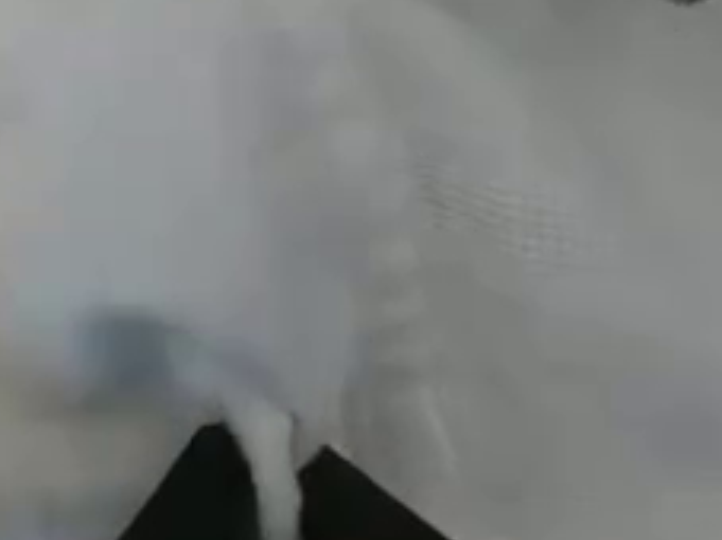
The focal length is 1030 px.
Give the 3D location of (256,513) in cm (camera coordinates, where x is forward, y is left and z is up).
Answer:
(8.5, 0.9, -2.0)

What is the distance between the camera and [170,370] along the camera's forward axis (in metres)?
0.104

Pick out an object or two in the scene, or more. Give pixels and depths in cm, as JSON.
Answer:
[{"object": "white garment", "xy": [268, 471], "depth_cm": 9.3}]

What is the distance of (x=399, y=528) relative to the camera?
0.083 meters

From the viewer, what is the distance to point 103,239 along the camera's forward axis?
0.102 meters

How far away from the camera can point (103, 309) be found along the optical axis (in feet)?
0.329

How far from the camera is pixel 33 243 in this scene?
102 mm

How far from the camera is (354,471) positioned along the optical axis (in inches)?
3.74

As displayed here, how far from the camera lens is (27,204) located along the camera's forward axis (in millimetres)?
103

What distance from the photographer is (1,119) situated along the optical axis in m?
0.105

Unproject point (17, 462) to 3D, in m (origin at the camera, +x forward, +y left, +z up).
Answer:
(0.099, 0.034, -0.019)
